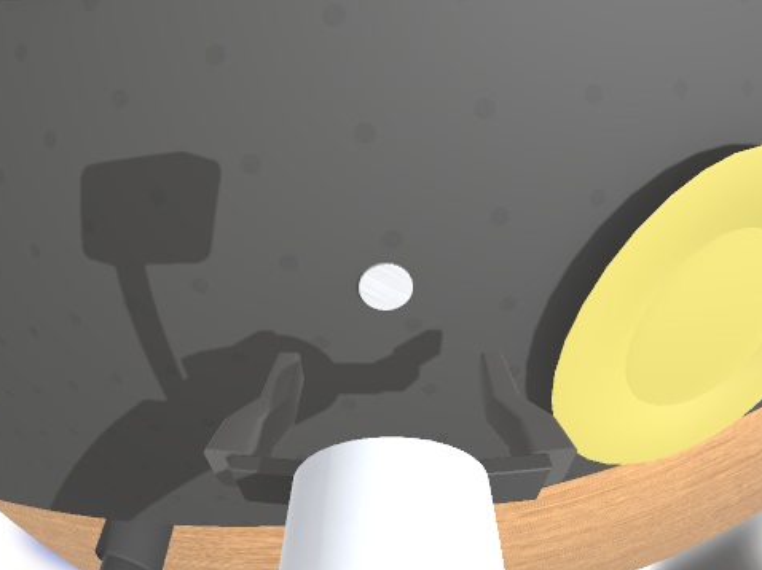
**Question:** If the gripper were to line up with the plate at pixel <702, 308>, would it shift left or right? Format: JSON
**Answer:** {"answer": "right"}

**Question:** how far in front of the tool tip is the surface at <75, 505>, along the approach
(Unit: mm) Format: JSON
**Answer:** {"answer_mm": 26}

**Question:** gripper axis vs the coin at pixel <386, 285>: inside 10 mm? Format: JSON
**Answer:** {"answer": false}

